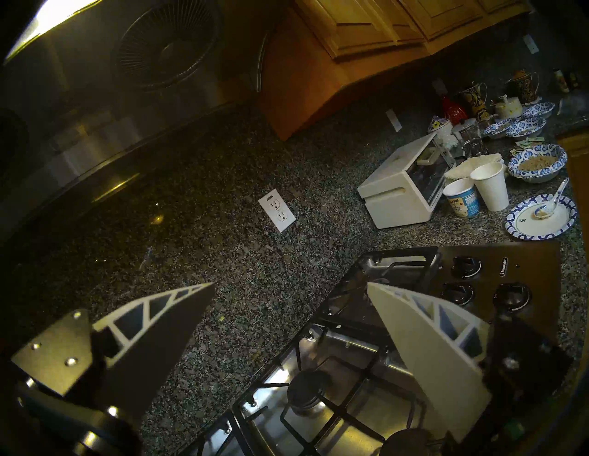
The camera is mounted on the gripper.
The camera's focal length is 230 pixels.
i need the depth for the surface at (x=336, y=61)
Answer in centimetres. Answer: 45.2 centimetres
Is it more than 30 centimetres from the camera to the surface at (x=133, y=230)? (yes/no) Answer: yes
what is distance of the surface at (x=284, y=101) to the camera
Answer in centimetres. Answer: 59.0 centimetres
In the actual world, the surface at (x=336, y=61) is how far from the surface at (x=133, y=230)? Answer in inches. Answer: 22.9 inches
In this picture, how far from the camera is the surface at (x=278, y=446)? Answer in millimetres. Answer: 325 millimetres
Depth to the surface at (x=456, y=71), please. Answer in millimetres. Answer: 1151 millimetres
